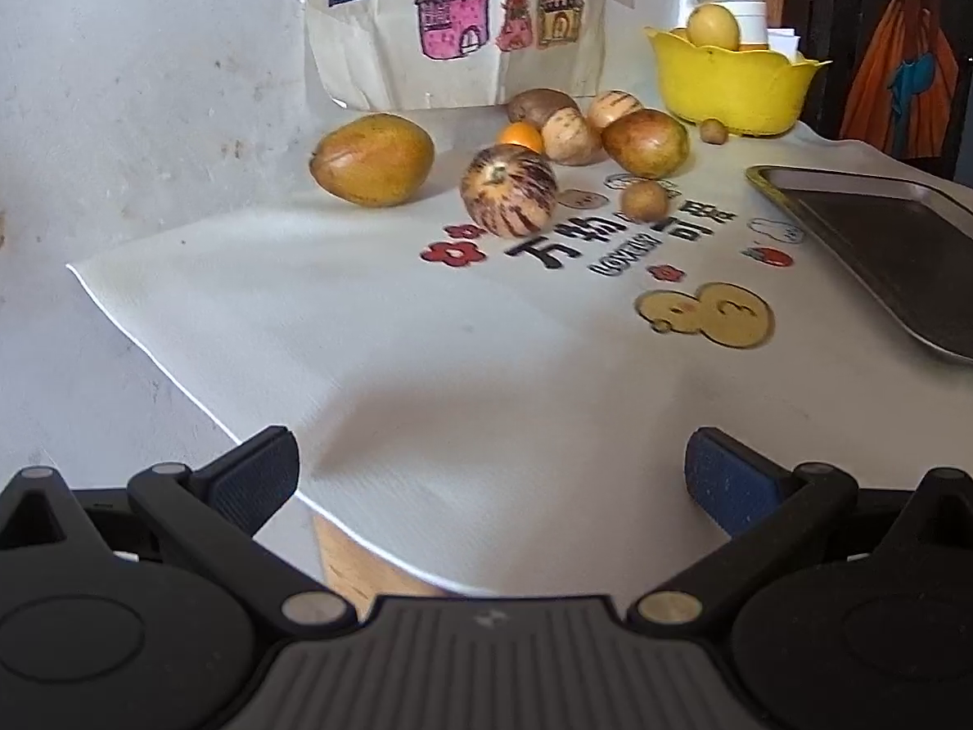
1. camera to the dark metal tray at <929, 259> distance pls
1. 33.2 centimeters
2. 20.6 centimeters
1. 33.2 centimeters
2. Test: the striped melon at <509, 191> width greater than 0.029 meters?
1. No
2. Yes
2. Yes
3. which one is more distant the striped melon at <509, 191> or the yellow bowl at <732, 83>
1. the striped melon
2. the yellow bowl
2. the yellow bowl
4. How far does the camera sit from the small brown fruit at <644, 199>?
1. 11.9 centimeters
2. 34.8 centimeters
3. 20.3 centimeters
2. 34.8 centimeters
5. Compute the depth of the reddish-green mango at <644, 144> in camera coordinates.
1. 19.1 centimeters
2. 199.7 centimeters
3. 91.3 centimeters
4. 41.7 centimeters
4. 41.7 centimeters
